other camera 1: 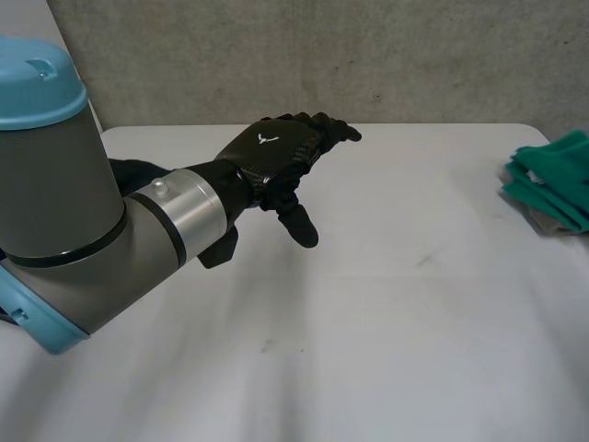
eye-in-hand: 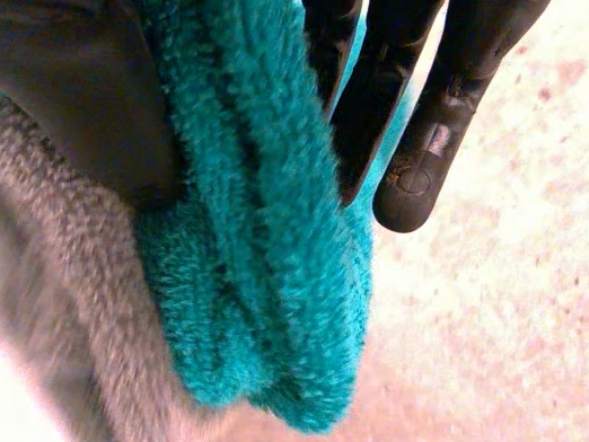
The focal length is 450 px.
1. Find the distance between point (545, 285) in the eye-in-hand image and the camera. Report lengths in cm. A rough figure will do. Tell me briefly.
Point (545, 285) in the eye-in-hand image sits about 56 cm away.
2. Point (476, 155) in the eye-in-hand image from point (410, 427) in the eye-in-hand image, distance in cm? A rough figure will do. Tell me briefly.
My estimate is 41 cm.
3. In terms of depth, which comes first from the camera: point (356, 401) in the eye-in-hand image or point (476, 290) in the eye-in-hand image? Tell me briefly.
Point (476, 290) in the eye-in-hand image is in front.
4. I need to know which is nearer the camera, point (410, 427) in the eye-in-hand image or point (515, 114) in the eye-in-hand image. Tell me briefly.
Looks like point (515, 114) in the eye-in-hand image.
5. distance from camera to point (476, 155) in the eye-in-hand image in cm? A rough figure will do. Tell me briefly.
It's about 52 cm away.
